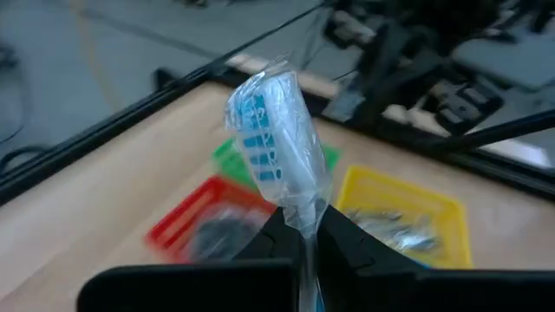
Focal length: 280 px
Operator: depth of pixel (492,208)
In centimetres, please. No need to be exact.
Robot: 44cm
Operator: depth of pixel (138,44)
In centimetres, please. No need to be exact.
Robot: 273cm
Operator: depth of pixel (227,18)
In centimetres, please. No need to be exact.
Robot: 357cm
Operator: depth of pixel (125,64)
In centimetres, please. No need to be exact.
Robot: 241cm
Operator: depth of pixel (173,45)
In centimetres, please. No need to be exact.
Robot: 281cm
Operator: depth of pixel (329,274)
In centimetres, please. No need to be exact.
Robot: 8cm
